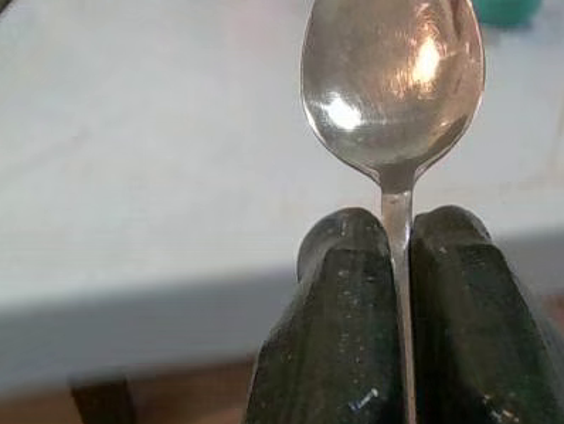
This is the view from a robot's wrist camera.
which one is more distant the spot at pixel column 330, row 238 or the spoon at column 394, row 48 The spoon at column 394, row 48
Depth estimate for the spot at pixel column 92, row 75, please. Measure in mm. 363 millimeters
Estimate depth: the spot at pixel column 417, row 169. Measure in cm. 12 centimeters
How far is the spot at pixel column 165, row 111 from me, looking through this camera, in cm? 31 centimeters
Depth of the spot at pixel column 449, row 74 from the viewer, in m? 0.11 meters
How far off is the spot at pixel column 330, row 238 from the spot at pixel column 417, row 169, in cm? 4 centimeters
